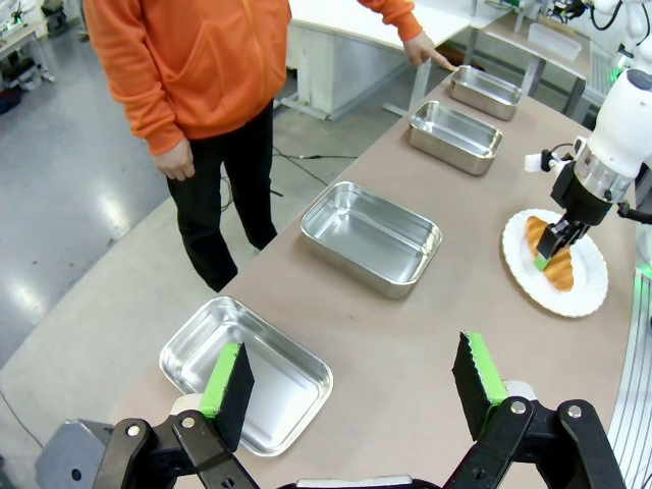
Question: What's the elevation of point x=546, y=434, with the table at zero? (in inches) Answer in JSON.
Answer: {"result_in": 14.0}

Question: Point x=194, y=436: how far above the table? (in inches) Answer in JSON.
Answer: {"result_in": 13.7}

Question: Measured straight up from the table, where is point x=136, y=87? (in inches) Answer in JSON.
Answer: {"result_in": 6.5}

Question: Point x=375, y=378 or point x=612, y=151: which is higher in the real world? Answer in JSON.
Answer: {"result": "point x=612, y=151"}

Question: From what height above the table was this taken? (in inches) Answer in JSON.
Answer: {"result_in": 17.7}

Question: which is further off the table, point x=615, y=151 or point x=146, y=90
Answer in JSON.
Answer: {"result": "point x=615, y=151"}

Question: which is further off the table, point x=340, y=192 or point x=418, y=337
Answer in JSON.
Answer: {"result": "point x=340, y=192"}

